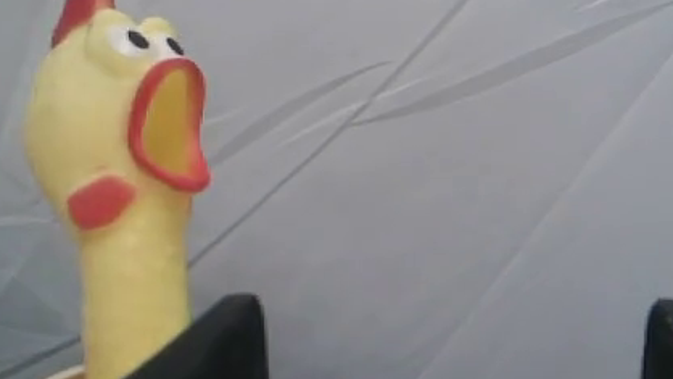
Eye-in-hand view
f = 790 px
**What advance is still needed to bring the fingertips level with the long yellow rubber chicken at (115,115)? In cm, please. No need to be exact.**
10 centimetres

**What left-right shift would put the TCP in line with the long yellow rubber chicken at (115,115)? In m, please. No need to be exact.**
Left 0.09 metres

